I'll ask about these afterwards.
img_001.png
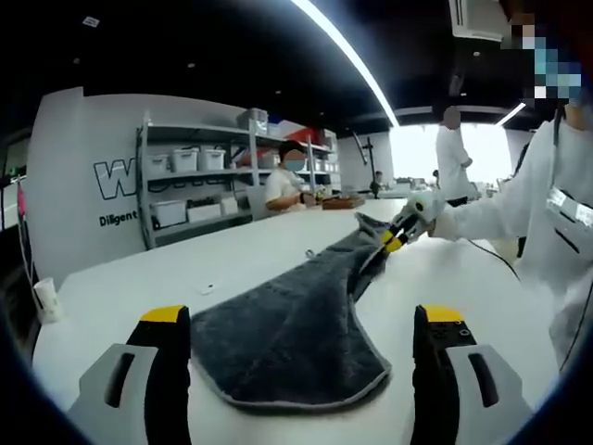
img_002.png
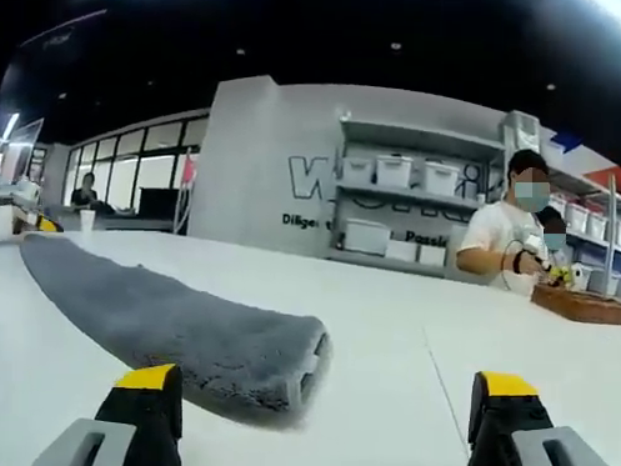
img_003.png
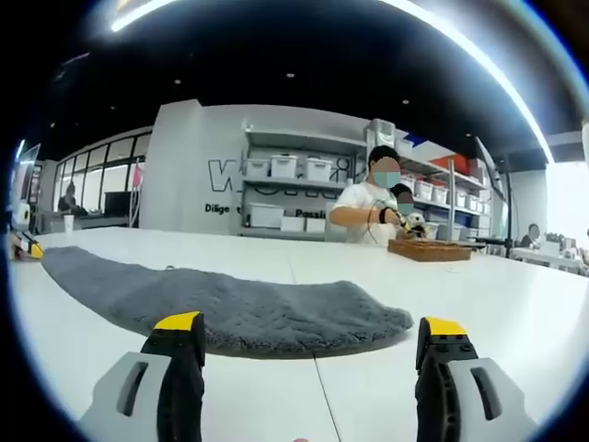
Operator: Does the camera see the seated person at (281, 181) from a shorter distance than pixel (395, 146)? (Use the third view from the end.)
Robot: Yes.
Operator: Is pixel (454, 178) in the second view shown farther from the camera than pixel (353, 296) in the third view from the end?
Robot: Yes.
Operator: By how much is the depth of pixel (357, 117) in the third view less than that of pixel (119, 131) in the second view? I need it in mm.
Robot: 1445 mm.
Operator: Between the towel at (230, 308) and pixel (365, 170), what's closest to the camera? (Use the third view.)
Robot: The towel at (230, 308).
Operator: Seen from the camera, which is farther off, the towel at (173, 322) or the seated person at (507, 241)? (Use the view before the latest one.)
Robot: The seated person.
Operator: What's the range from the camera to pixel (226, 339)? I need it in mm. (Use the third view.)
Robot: 141 mm.
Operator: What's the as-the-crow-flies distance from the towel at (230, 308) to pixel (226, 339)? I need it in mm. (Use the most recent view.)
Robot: 58 mm.
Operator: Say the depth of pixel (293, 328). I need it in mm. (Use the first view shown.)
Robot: 214 mm.
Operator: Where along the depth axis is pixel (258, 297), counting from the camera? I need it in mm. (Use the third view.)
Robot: 238 mm.
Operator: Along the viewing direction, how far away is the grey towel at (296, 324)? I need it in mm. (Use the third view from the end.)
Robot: 221 mm.
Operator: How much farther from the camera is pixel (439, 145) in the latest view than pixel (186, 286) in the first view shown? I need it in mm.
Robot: 2757 mm.
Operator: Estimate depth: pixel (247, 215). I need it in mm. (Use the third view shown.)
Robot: 2347 mm.
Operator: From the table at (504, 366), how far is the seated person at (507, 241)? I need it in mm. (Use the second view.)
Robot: 954 mm.
